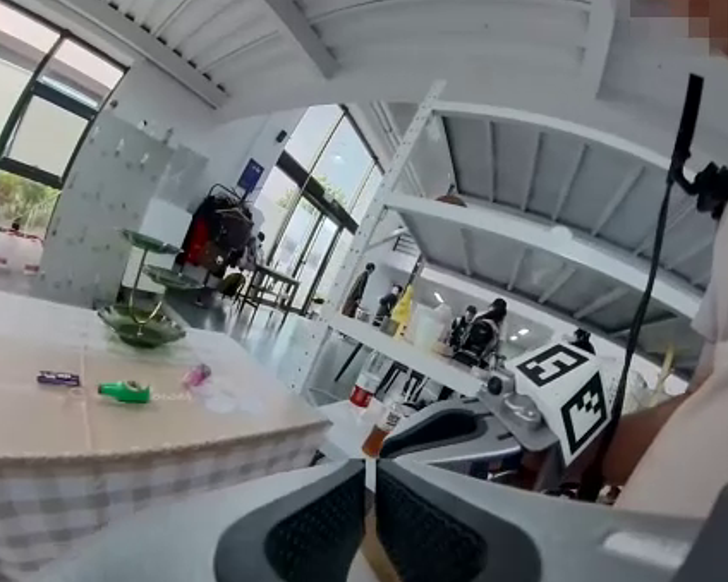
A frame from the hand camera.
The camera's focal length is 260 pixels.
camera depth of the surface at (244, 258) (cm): 380.8
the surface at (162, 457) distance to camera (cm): 29.8
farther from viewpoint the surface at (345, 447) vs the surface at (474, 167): surface at (474, 167)
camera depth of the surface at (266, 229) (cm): 455.3
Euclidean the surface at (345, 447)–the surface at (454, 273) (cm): 95.4
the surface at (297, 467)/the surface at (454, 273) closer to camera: surface at (297, 467)
